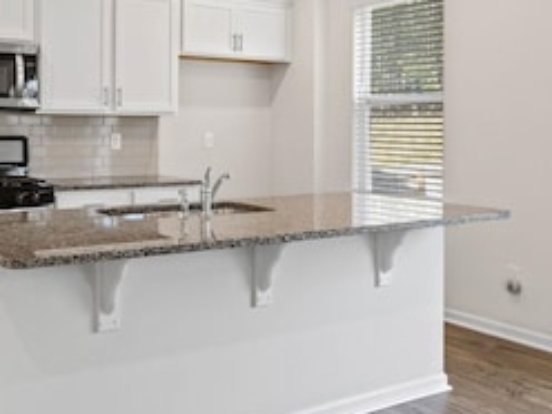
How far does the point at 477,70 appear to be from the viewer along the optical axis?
4703 mm

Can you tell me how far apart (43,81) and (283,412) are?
2.79 metres

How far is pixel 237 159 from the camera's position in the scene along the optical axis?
6.23 meters

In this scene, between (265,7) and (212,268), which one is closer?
(212,268)

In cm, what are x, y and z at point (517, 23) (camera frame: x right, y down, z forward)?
(141, -107, 444)

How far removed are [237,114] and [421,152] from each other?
169 cm

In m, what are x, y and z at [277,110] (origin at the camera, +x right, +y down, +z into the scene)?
(0.01, -0.81, 6.32)

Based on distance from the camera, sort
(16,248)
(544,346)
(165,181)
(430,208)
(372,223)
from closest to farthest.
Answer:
(16,248)
(372,223)
(430,208)
(544,346)
(165,181)

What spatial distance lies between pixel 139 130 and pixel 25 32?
1.22m

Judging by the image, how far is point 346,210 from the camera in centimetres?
336

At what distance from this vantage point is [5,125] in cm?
512

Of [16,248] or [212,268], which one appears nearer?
[16,248]

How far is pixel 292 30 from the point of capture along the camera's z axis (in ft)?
19.8

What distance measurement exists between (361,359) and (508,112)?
188 centimetres

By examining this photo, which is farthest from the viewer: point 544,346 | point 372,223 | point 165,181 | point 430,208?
point 165,181

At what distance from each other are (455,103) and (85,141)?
257cm

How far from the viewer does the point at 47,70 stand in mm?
4940

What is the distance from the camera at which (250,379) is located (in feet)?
10.5

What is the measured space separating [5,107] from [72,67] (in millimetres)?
521

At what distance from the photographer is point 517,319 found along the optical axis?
462 cm

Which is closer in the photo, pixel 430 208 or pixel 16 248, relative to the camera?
pixel 16 248

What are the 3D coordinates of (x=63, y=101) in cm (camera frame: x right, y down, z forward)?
(-140, -70, 504)

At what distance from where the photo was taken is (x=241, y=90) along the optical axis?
6217mm
